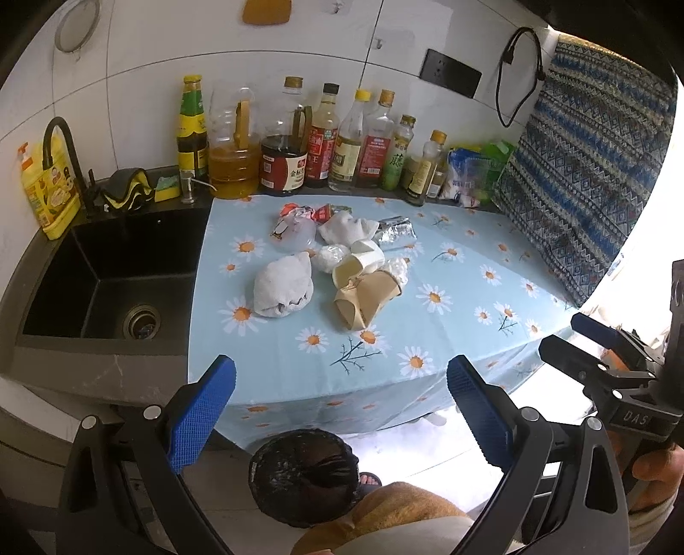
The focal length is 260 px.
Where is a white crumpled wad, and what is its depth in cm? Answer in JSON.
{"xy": [282, 290], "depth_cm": 32.1}
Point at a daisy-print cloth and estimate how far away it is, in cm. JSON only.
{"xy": [449, 342], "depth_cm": 37.3}
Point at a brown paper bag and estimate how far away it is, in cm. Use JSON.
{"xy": [368, 301], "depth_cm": 33.5}
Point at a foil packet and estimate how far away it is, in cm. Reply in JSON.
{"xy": [396, 233], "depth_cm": 44.6}
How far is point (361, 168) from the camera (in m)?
0.579
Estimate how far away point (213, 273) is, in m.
0.368
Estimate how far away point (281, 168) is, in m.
0.482
